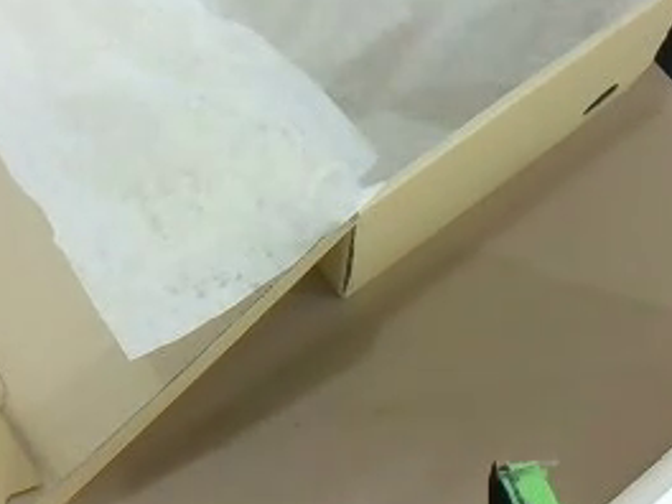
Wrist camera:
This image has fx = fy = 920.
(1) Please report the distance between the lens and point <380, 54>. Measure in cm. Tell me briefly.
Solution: Roughly 48.2 cm.
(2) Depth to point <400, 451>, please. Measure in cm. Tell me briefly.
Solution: Maybe 44.1 cm.
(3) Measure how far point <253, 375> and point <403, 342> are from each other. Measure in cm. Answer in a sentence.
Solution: It's about 7.7 cm.
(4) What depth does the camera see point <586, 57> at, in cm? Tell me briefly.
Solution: About 39.3 cm from the camera.
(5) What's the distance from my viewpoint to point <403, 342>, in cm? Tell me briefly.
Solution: About 45.9 cm from the camera.
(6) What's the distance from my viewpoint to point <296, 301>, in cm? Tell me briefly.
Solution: About 46.6 cm from the camera.
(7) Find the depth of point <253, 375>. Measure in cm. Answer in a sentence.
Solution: Its depth is about 45.1 cm.
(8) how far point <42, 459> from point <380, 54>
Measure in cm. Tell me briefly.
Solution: 27.2 cm
